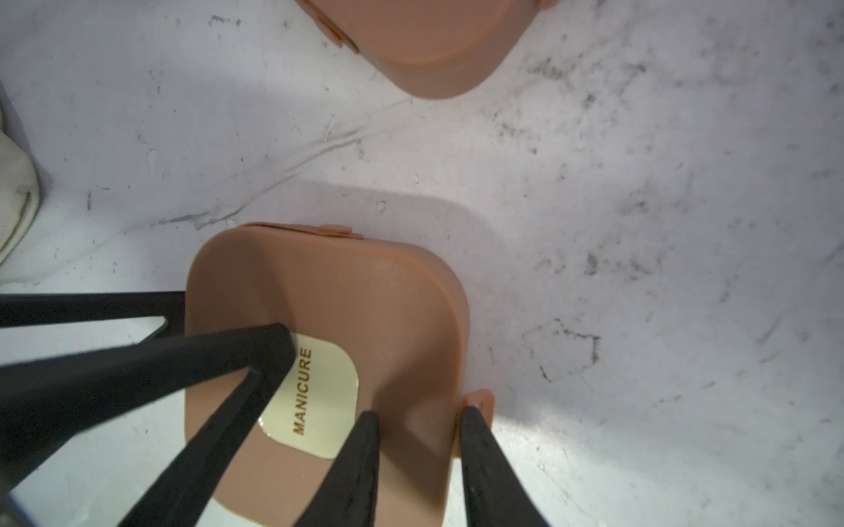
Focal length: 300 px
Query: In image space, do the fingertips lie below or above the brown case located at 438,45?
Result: below
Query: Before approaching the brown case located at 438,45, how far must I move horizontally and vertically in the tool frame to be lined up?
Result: 0.005 m right, 0.100 m up
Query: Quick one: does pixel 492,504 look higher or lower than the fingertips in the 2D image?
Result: lower
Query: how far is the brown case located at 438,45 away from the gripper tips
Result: 0.106 m
